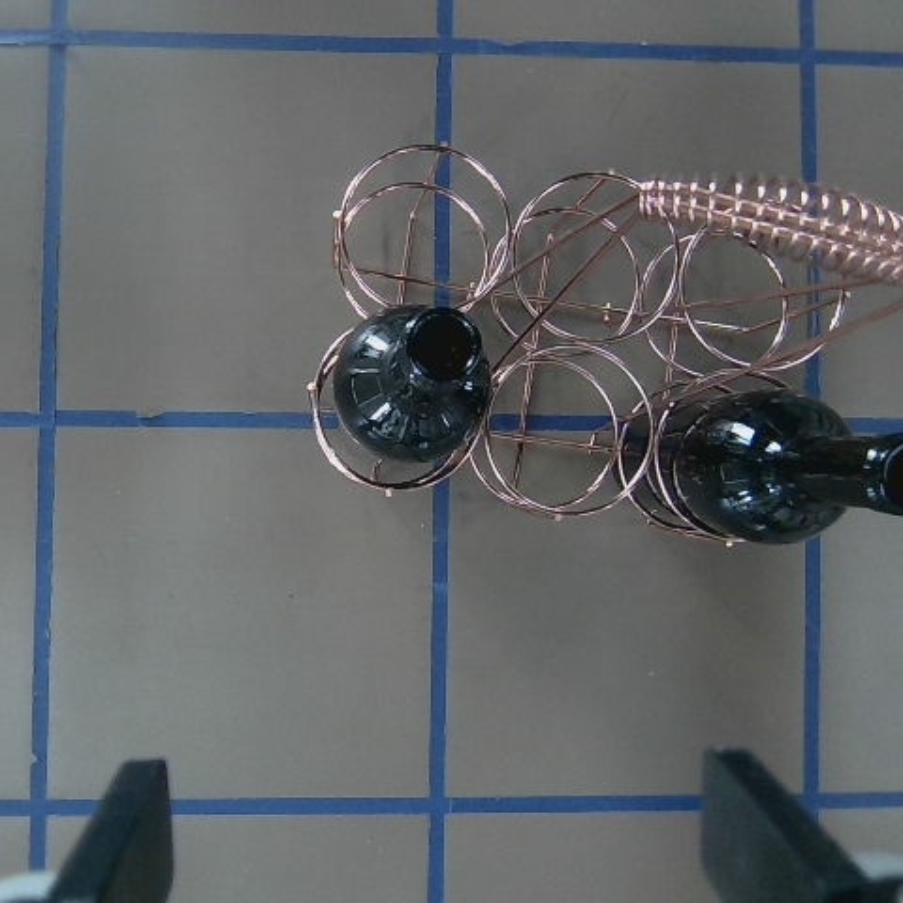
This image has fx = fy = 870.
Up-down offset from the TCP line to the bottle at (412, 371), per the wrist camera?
Up by 0.073 m
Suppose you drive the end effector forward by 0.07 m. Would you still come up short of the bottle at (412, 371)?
Yes
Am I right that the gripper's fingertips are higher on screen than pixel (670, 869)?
Yes
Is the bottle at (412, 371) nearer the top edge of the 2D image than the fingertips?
Yes
